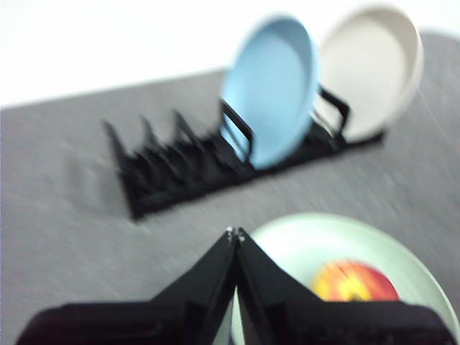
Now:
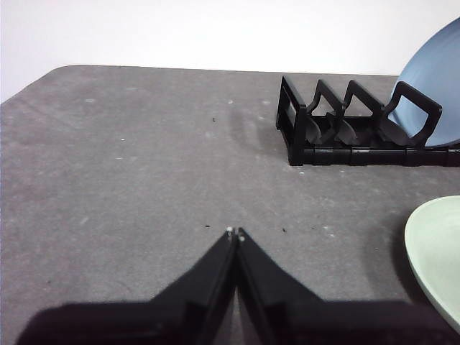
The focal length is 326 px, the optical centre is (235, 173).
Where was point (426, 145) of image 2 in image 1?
[253, 163]
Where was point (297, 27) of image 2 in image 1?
[124, 37]
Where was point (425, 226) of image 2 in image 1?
hidden
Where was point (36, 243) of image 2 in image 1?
out of view
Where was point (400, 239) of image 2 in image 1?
hidden
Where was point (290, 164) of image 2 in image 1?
[132, 219]
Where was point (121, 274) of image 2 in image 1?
out of view
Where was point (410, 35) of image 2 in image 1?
[238, 25]
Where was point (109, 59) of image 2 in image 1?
out of view
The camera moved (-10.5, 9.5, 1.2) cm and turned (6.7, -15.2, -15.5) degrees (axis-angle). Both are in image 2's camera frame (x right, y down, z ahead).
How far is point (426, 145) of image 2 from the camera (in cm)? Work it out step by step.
Match in image 1: (253, 163)
Lens distortion: small
Corrected for the turn = (253, 163) rotated by (-6.7, 15.2, 15.5) degrees = (339, 219)
Shift in x = 339 - 426 = -87 px
Pixels from centre = 339 - 235 = 104 px
Depth = (focal length × move right - pixels from centre × move ahead) / shift = (326 × (-10.5) - 104 × 1.2) / (-87) = (-3423 - 124.8) / (-87) = -3547.8 / (-87) = 40.8 cm
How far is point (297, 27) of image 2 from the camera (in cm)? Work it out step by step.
Match in image 1: (124, 37)
Lens distortion: small
Corrected for the turn = (124, 37) rotated by (-6.7, 15.2, 15.5) degrees = (248, 72)
Shift in x = 248 - 297 = -49 px
Pixels from centre = 248 - 235 = 13 px
Depth = (focal length × move right - pixels from centre × move ahead) / shift = (326 × (-10.5) - 13 × 1.2) / (-49) = (-3423 - 15.6) / (-49) = -3438.6 / (-49) = 70.2 cm
